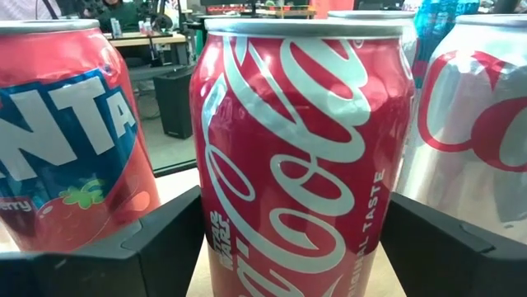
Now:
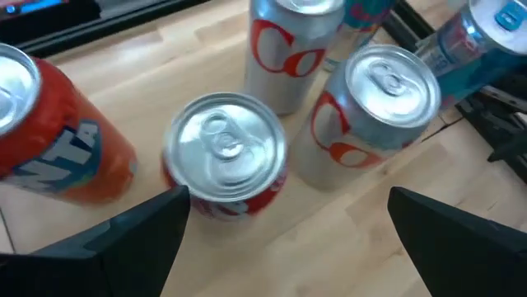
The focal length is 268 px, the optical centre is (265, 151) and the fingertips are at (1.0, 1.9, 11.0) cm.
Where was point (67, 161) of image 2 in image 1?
[78, 126]
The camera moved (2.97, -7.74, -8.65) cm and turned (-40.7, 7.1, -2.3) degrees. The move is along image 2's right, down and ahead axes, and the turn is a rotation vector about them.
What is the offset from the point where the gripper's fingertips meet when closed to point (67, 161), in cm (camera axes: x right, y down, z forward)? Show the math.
Same point in image 1: (78, 126)
Lens distortion: small
Without the rotation = (78, 126) rotated by (40.7, -7.1, 2.3) degrees = (-84, -169)
Disparity in y = -169 - 161 = -330 px
Pixels from centre = -169 - 151 = -320 px
Depth = (focal length * move down - pixels from centre * move ahead) / disparity = (268 * (-7.74) - (-320) * (-8.65)) / (-330) = (-2074.32 - 2768) / (-330) = -4842.32 / (-330) = 14.7 cm
Right of the camera ~ -11.1 cm
Down from the camera ~ 0.6 cm
From the fingertips = (right, down, depth) - fingertips = (-11.1, 0.6, 14.7) - (1.0, 1.9, 11.0) = (-12.1, -1.3, 3.7) cm
If I closed now, would that point be between the fingertips? no
